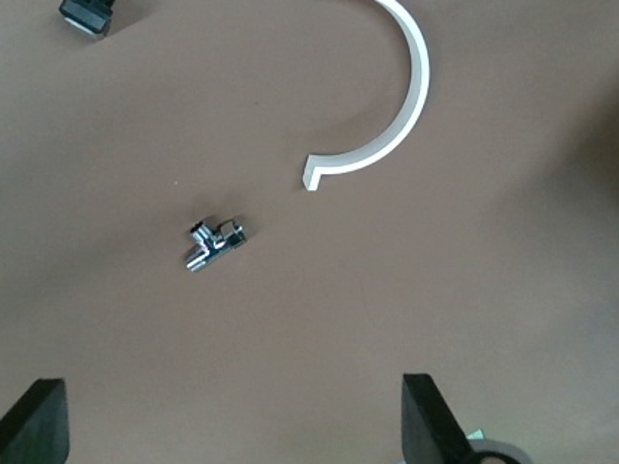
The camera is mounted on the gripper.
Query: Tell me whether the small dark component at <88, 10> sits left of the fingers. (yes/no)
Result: Yes
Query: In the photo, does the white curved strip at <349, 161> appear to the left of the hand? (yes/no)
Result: No
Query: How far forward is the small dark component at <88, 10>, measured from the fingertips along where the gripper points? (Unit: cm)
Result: 25.0 centimeters
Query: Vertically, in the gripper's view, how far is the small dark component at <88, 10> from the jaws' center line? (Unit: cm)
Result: Up: 15.7 centimeters
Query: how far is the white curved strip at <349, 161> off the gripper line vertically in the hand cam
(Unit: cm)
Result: Up: 4.4 centimeters
